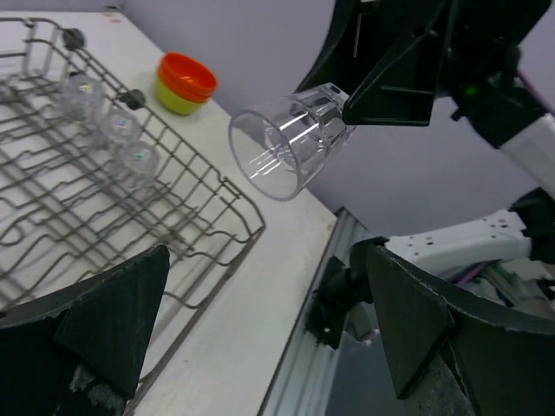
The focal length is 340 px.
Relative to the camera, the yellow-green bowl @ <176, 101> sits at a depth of 64 cm.
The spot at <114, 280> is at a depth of 10 cm.
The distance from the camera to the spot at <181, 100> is 64 cm.
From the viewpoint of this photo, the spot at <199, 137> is 68 cm away.
